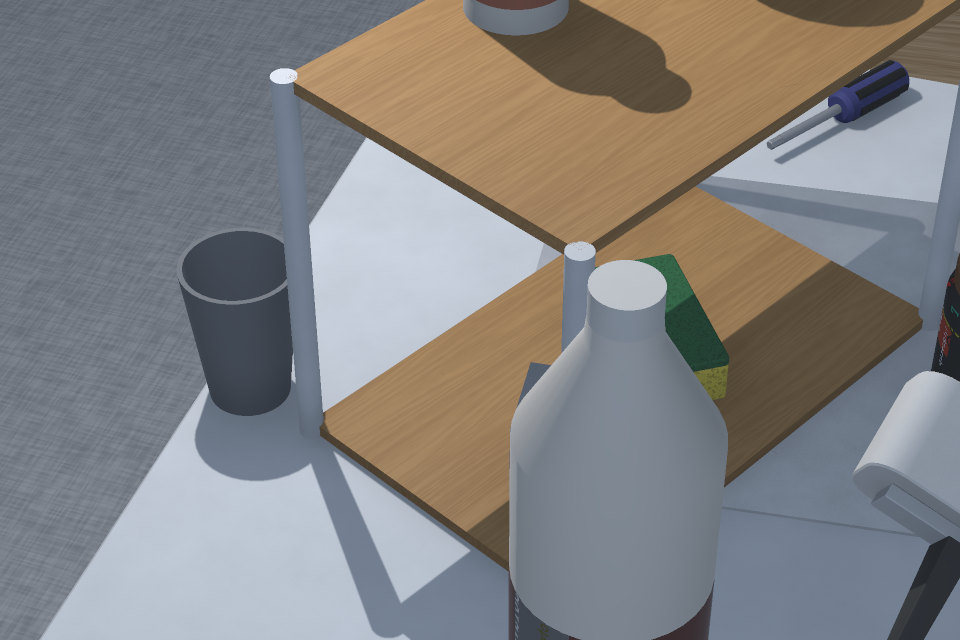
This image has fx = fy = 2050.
**Question:** At what distance from the camera does the screwdriver at column 855, row 99 appear?
**Answer:** The screwdriver at column 855, row 99 appears at a camera distance of 137.7 cm.

**Question:** Tell me the depth offset from the bottle at column 616, row 479 to the cup at column 242, row 329.
**Answer:** The depth gap between the bottle at column 616, row 479 and the farther cup at column 242, row 329 is 33.0 cm.

**Question:** What is the distance between the camera and the spot at column 128, row 403?
**Answer:** Seen from the camera, the spot at column 128, row 403 lies at a depth of 254.6 cm.

**Question:** What's the depth to the spot at column 932, row 363?
**Answer:** Looking through the camera, the spot at column 932, row 363 is about 116.7 cm away.

**Question:** i need the depth for the spot at column 699, row 203
**Answer:** The camera's distance to the spot at column 699, row 203 comes out to 131.0 cm.

**Question:** By how much does the camera's distance to the spot at column 958, row 327 exceed its distance to the spot at column 453, row 158?
**Answer:** The difference in camera distance, the spot at column 958, row 327 minus the spot at column 453, row 158, is 16.0 cm.

**Question:** Estimate how far from the lens the spot at column 406, row 470 is.
**Answer:** From the lens, the spot at column 406, row 470 is about 112.9 cm away.

**Question:** How far off is the spot at column 392, row 539 from whoever took this picture?
**Answer:** The spot at column 392, row 539 is at a depth of 110.2 cm.

